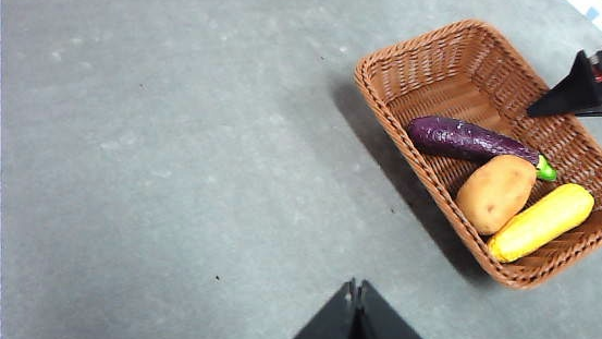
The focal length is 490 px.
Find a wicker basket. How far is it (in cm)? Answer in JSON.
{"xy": [458, 71], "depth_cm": 64.3}
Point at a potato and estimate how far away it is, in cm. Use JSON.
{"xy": [496, 190], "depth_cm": 48.3}
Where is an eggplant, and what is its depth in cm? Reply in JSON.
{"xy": [437, 135], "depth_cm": 52.3}
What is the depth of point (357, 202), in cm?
50.5
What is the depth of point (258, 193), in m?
0.477
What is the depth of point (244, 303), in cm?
40.7
